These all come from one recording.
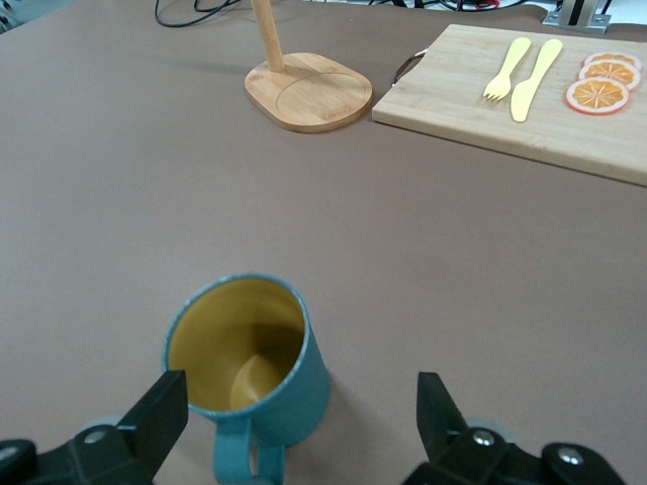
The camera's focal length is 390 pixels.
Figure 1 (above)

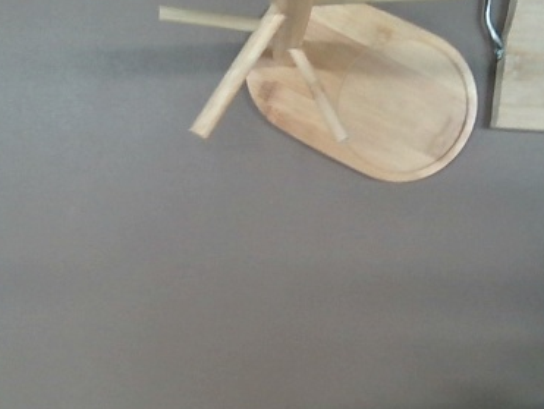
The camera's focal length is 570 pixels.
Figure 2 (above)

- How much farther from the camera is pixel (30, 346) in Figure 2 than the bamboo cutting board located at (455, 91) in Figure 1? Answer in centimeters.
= 10.5
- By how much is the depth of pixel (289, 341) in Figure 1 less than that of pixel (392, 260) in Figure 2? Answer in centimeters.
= 25.6
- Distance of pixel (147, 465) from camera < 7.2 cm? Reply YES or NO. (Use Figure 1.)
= NO
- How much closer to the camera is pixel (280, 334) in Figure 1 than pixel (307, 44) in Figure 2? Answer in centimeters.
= 22.9
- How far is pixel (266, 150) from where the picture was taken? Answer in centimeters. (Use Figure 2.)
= 54.4
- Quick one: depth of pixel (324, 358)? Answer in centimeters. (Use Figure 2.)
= 56.8
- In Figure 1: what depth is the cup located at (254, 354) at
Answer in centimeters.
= 30.2
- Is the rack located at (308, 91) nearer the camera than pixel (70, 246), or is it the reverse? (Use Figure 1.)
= pixel (70, 246)
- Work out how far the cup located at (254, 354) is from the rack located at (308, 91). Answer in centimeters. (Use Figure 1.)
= 37.2
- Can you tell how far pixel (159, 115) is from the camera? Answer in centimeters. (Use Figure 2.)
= 54.1
